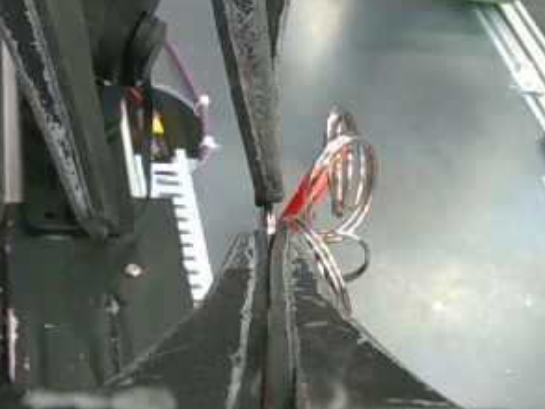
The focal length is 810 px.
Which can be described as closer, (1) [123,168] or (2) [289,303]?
(2) [289,303]

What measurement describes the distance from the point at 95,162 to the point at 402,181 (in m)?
0.535

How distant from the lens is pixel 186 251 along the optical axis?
0.537 metres

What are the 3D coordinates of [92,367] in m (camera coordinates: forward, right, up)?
(0.463, -0.102, -0.091)

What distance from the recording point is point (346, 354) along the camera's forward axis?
0.090 m

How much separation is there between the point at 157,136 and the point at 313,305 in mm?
505

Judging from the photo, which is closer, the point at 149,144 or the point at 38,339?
the point at 38,339

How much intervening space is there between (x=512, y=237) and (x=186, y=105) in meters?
0.286

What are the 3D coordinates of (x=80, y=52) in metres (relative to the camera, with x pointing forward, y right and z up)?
(0.147, -0.035, 0.028)

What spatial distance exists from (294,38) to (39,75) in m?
0.619

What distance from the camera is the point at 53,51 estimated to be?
0.438 ft

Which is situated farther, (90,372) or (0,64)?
(0,64)

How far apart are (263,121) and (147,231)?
0.405m

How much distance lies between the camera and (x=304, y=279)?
11.6 centimetres

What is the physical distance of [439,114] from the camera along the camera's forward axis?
739 millimetres

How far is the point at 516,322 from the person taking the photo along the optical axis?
1.965 ft

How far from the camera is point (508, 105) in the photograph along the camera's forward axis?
0.789 m

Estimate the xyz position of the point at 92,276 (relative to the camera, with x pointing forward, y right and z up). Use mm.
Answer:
(500, -111, -43)

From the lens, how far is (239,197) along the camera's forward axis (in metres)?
0.585

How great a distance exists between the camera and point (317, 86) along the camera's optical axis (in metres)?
0.700

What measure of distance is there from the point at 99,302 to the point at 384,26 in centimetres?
44.7

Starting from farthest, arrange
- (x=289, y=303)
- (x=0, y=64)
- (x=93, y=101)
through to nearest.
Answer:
(x=0, y=64), (x=93, y=101), (x=289, y=303)

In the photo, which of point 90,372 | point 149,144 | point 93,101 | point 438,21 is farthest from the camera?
point 438,21
